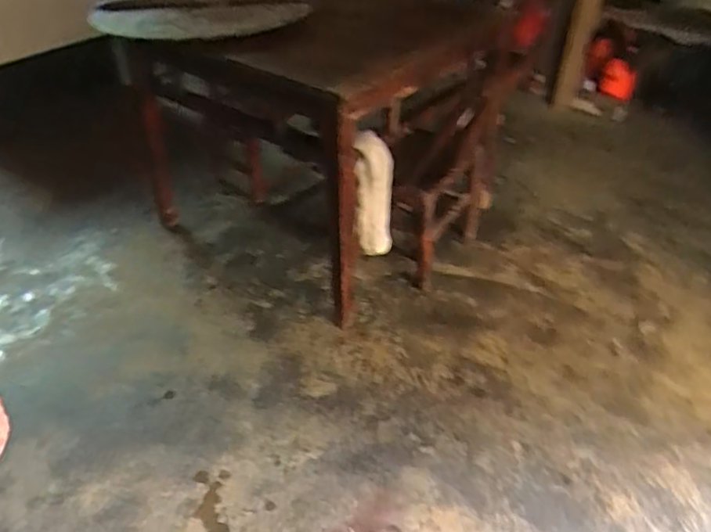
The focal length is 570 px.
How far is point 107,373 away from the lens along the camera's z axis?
1410mm

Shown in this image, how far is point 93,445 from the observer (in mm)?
1269

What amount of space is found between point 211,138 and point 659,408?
1.576 m

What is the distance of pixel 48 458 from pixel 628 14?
2.283 metres

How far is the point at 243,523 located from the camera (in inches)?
44.13

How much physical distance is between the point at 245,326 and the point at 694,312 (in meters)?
1.221

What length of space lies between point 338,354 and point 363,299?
0.226 meters

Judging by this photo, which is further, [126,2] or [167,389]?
[167,389]

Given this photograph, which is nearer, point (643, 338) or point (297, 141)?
point (297, 141)

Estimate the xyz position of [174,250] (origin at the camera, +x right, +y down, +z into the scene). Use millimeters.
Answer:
(-534, -45, 1685)

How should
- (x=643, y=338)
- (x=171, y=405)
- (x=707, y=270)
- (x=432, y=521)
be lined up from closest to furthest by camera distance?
(x=432, y=521) < (x=171, y=405) < (x=643, y=338) < (x=707, y=270)

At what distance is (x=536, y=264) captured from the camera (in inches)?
65.92

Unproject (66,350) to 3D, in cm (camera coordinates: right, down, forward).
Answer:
(-73.2, 21.5, 144.6)

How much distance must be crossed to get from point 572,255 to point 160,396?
1218 mm

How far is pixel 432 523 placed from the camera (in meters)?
1.121

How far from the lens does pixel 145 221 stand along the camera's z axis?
183.2 centimetres

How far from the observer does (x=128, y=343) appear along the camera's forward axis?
4.787ft

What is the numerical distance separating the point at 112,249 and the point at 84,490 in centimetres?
84.4

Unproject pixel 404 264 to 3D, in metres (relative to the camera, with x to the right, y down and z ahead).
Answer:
(0.146, -0.004, 1.704)

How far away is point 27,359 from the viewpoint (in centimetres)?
142.0

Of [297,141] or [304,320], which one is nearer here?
[297,141]

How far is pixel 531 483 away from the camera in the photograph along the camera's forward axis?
1.199m

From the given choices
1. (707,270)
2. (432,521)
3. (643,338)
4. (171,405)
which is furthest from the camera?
(707,270)
